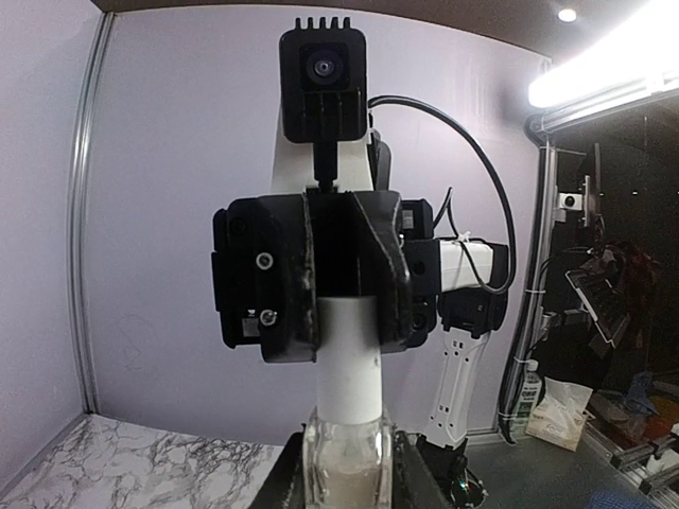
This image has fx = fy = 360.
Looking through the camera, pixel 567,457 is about 62.9 cm away.
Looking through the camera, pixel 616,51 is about 37.1 cm away.
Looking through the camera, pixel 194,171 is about 65.2 cm away.
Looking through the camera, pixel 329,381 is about 7.9 cm away.
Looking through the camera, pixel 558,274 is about 69.3 cm away.
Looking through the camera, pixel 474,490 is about 55.5 cm away.
